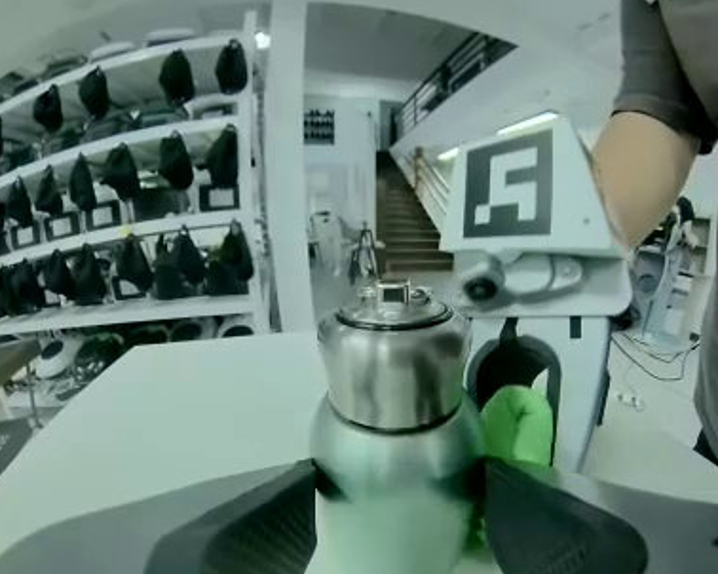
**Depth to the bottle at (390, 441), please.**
0.07 m

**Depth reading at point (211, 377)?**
0.33 m

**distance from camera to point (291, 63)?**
1.63 m

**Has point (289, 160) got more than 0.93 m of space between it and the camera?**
Yes

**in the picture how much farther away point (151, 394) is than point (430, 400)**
0.22 m

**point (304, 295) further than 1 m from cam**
Yes

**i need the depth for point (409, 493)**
0.07 m

